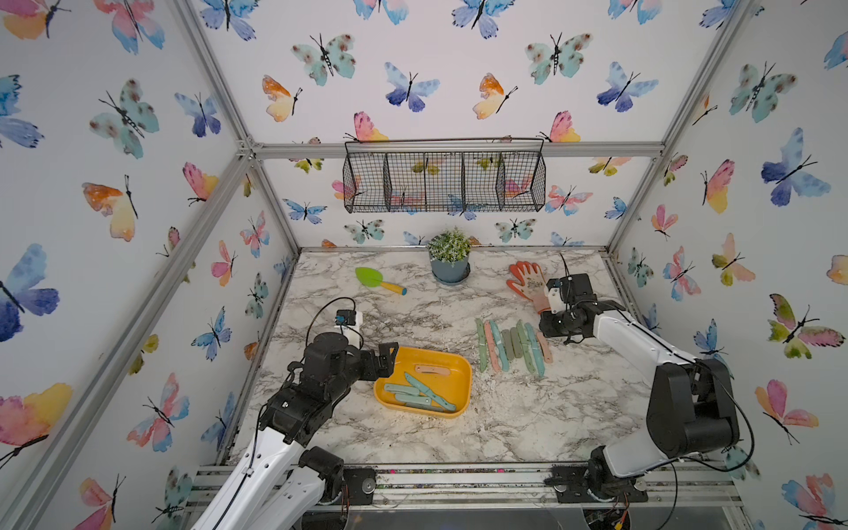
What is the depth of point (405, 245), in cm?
127.6
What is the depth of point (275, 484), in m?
0.47
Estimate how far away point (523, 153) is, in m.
0.94
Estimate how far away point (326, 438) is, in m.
0.82
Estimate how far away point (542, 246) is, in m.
1.28
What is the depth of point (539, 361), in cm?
95.3
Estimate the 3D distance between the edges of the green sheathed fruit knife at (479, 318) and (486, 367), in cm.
15.3
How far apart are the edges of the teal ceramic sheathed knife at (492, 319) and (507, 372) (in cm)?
16.3
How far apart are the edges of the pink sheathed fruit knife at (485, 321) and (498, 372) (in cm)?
16.0
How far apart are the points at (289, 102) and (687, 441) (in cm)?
107.9
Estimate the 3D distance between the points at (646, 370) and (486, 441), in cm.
44.5
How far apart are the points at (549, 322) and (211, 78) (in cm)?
100.9
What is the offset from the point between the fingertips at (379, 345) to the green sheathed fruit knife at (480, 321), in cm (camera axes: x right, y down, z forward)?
26.6, -2.0, 28.1
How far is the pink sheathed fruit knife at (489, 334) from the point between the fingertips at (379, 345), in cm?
37.9
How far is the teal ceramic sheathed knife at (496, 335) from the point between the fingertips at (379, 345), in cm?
39.6
